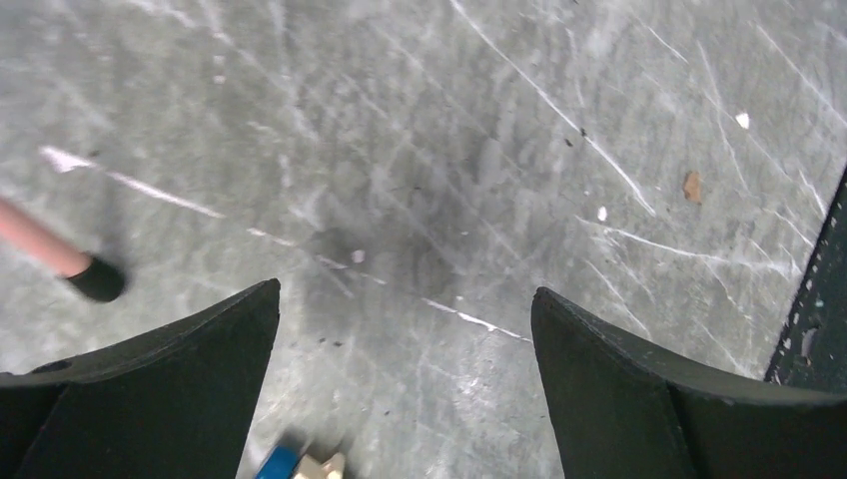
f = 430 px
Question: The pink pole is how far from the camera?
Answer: The depth is 6.8 inches.

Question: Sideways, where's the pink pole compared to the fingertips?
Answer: Looks like 6.1 inches to the left.

